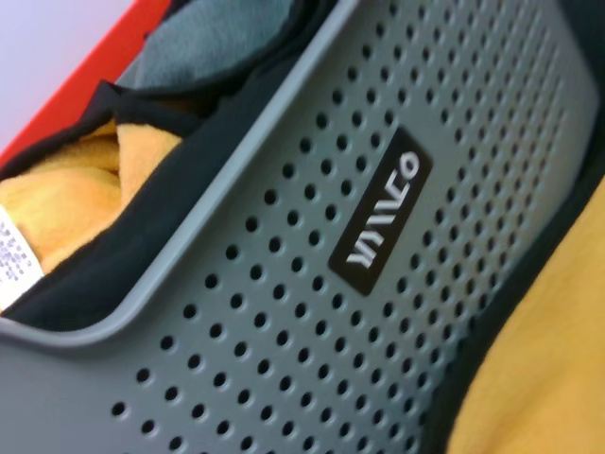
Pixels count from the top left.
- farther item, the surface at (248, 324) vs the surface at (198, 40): The surface at (198, 40)
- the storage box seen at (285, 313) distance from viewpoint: 0.17 metres
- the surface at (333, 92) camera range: 0.18 metres
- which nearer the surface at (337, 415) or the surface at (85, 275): The surface at (85, 275)
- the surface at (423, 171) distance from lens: 0.20 metres
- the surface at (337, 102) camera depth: 0.18 metres
